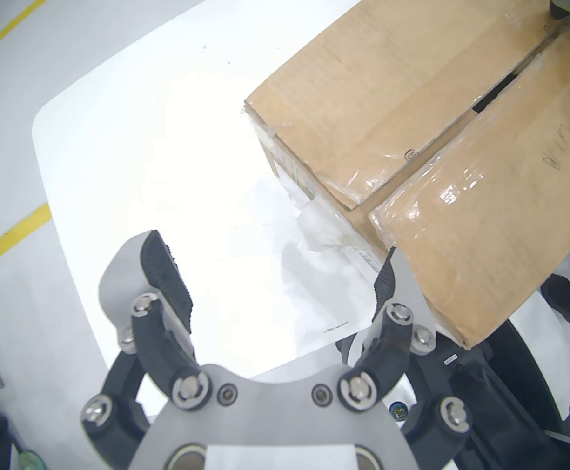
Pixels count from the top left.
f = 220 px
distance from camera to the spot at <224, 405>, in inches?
Approximately 2.2 in
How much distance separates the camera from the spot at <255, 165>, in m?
Approximately 0.332 m
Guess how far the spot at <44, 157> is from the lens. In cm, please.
Approximately 36.1 cm
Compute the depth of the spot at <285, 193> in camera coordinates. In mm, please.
Approximately 326 mm
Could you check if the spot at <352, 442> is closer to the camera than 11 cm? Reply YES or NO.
YES
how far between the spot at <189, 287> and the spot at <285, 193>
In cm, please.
Approximately 20.1 cm
